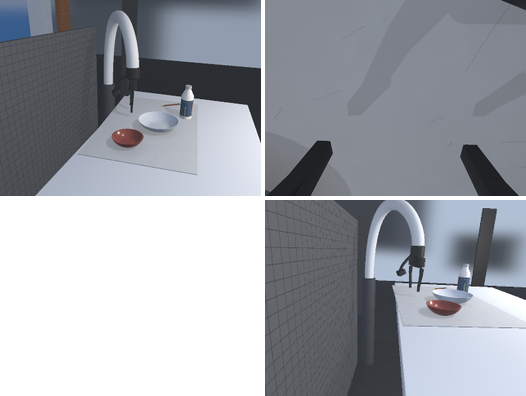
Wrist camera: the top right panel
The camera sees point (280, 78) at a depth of 103 millimetres.
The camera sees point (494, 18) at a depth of 88 millimetres.
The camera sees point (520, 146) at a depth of 128 millimetres.
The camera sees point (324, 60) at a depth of 98 millimetres.
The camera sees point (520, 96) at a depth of 108 millimetres.
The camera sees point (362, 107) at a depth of 113 millimetres.
